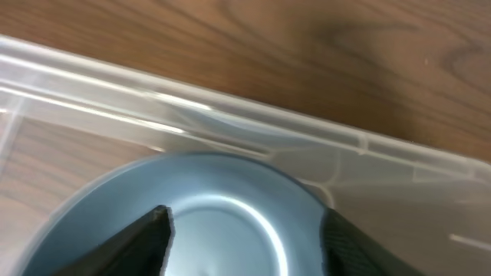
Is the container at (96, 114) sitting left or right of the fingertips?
Left.

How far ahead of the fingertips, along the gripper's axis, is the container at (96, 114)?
129 mm.

